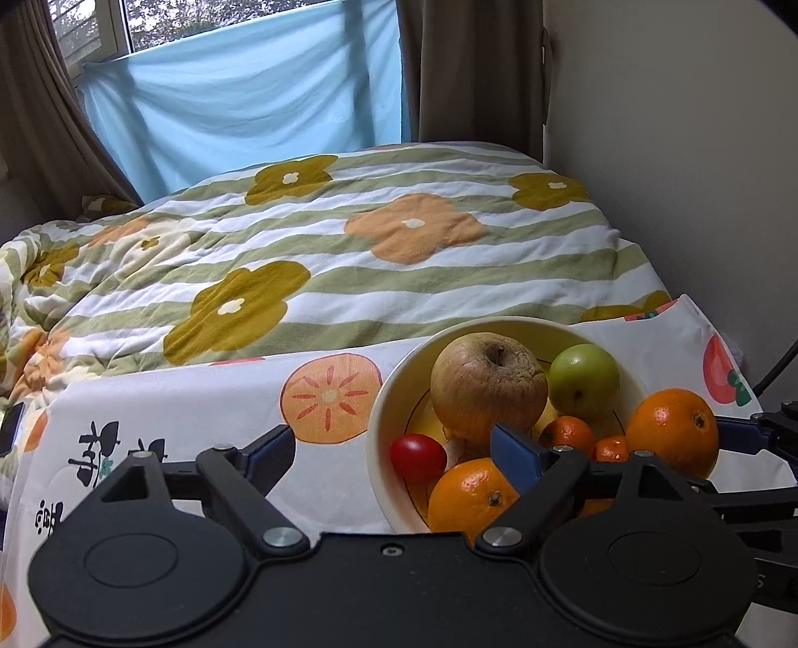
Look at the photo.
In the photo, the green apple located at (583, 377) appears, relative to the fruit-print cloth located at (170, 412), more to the right.
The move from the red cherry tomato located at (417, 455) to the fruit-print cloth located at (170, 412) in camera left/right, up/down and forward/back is 210 mm to the left, 7 mm up and 66 mm forward.
